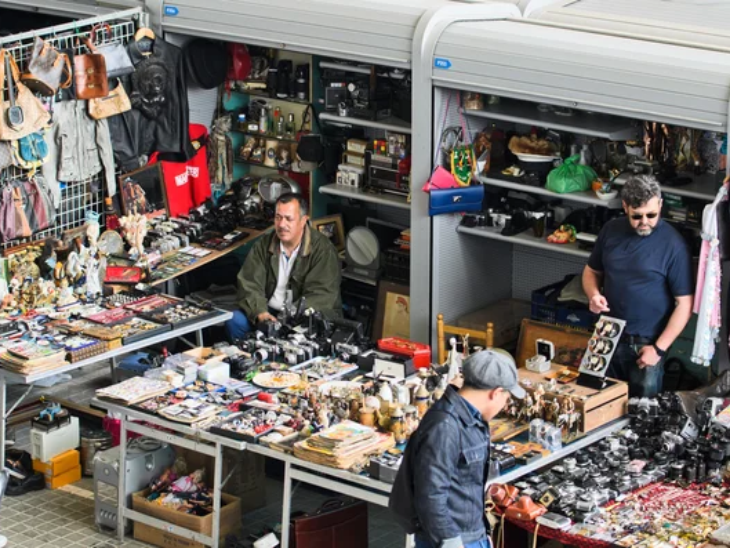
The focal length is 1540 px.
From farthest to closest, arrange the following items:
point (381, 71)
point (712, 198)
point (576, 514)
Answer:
point (381, 71), point (712, 198), point (576, 514)

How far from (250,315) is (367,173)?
1467 millimetres

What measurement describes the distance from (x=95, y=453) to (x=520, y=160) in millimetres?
3284

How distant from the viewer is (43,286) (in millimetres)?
10087

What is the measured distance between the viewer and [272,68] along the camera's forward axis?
458 inches

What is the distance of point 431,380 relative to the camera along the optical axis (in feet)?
28.4

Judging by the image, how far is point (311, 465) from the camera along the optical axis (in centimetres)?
788

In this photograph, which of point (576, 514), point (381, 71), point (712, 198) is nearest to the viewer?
point (576, 514)

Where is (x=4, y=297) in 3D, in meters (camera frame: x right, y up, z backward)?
(-2.34, -0.15, -9.99)

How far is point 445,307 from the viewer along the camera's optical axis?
33.4 ft

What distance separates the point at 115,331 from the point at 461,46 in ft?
9.14

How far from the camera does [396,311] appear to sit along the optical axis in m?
10.7

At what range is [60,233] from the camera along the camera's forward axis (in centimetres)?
1073

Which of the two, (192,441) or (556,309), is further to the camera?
(556,309)

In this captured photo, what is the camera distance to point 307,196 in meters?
11.7

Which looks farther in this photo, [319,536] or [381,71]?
[381,71]

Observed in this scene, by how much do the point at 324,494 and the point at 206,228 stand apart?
286 centimetres

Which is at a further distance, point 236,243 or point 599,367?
point 236,243

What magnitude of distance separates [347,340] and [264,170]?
110 inches

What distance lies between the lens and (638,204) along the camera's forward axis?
8595 mm

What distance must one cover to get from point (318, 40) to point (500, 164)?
4.84ft

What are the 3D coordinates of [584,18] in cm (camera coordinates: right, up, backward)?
(141, 164, -985)

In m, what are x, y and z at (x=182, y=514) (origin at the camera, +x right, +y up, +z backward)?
(-1.00, -1.32, -8.47)
